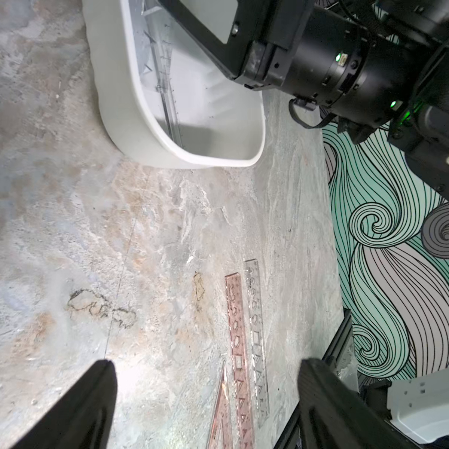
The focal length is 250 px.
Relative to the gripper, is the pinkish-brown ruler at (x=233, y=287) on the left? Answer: no
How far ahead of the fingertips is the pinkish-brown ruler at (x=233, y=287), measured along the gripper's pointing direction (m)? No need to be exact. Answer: 0.19 m
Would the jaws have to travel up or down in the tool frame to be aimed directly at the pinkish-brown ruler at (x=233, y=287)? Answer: down
